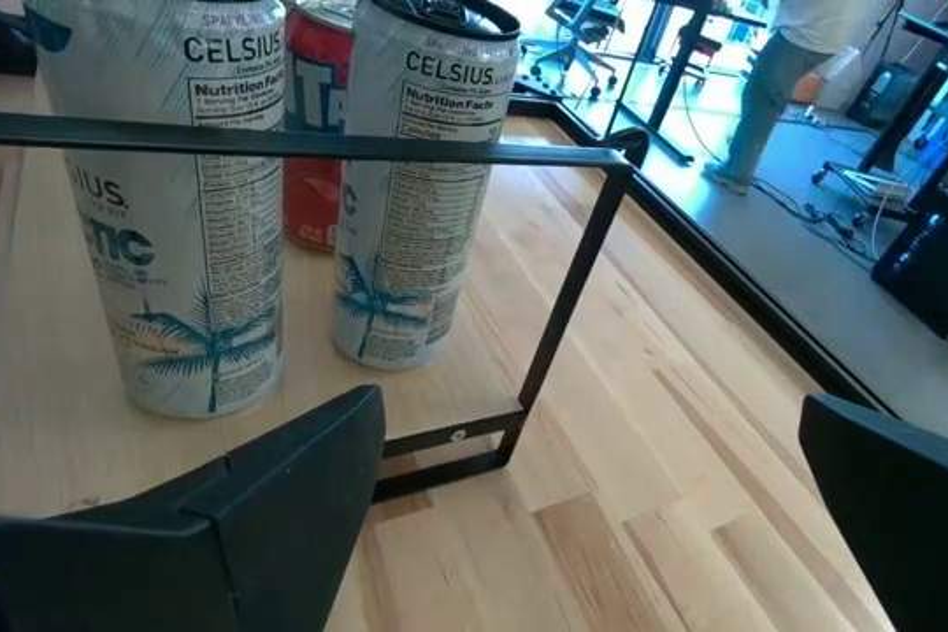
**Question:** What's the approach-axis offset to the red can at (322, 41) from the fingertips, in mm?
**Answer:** 184 mm

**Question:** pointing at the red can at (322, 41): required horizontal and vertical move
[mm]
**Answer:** left 114 mm, up 82 mm

